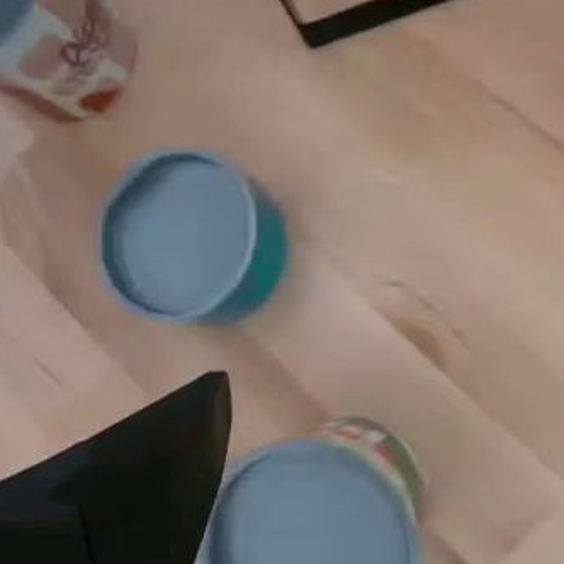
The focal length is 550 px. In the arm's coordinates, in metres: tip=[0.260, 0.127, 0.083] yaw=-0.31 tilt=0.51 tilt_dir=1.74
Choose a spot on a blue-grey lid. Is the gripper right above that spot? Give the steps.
Blue-grey lid: at (311, 524)
Going straight down, the gripper lands at: (451, 370)
Gap right in the image: about -0.036 m
Gap up in the image: about -0.043 m
Image right, in the arm's axes = (cos(yaw), sin(yaw)) = (cos(-0.31), sin(-0.31)) = (0.952, -0.305)
Image up, in the arm's axes = (-sin(yaw), cos(yaw)) = (0.305, 0.952)
Move = gap right * image right + gap up * image up = -0.036 * (0.952, -0.305) + (-0.043) * (0.305, 0.952) = (-0.047, -0.030) m
New position = tip + move = (0.260, 0.127) + (-0.047, -0.030) = (0.213, 0.097) m
Length of the move = sqrt((-0.047)^2 + (-0.030)^2) = 0.056 m
Lined up (within 0.02 m)? 0.056 >= 0.02, so no
